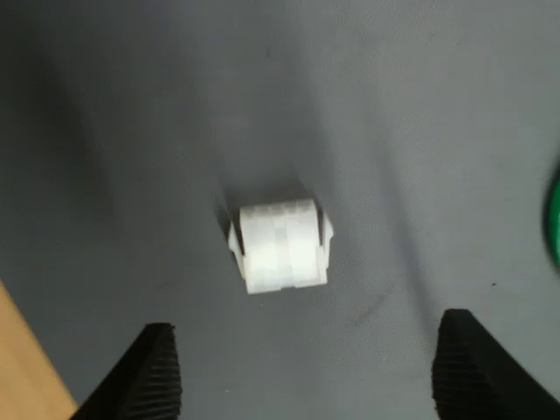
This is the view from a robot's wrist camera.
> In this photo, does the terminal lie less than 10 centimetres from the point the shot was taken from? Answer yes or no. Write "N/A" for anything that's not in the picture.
no
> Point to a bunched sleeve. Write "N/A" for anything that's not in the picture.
N/A
